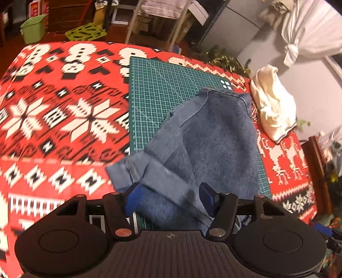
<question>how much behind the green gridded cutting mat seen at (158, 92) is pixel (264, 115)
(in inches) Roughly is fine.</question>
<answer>3</answer>
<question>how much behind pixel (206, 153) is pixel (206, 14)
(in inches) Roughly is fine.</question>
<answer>34</answer>
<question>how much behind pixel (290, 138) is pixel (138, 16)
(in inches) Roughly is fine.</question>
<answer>24</answer>
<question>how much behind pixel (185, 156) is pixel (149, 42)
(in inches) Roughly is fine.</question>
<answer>40</answer>
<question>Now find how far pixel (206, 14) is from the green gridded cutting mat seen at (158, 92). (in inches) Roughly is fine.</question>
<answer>58</answer>
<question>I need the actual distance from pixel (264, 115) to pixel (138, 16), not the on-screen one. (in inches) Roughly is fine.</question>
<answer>58</answer>
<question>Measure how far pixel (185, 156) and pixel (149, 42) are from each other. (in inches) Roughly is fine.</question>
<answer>57</answer>
